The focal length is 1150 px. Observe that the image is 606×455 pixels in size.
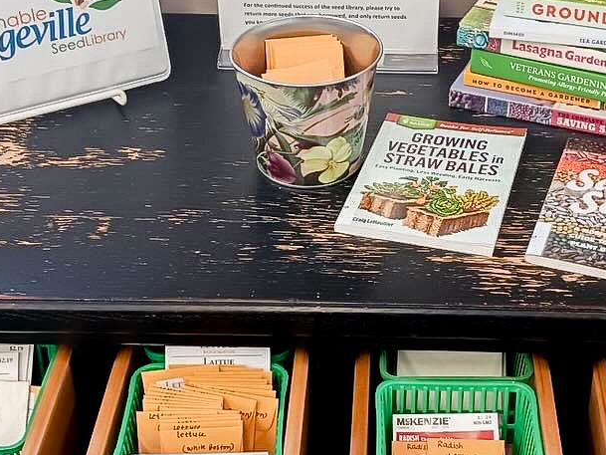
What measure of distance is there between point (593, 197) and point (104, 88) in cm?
53

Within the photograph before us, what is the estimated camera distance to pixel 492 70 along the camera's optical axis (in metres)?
1.18

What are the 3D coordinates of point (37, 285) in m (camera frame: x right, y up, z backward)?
(-0.23, -0.05, -1.00)

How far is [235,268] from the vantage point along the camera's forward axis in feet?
3.30

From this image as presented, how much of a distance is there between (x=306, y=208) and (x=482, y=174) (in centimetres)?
17

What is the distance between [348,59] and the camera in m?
1.12

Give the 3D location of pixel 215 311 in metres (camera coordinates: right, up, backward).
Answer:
(-0.07, -0.07, -0.97)

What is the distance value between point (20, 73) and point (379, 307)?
0.49m

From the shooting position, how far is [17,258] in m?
1.03

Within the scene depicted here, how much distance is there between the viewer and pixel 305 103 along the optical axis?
3.39 ft

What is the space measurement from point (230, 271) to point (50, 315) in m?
0.16

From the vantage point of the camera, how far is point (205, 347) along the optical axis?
1.07m

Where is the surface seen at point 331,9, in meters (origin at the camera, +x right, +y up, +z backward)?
(0.03, 0.24, -1.26)

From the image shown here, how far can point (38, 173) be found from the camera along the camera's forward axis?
114 cm

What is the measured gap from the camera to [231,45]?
124 cm

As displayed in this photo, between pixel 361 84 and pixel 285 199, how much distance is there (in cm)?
13

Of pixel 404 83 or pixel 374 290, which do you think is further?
pixel 404 83

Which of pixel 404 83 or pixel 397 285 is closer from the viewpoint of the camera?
pixel 397 285

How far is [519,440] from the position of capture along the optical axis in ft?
3.46

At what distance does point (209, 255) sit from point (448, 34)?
0.49 meters
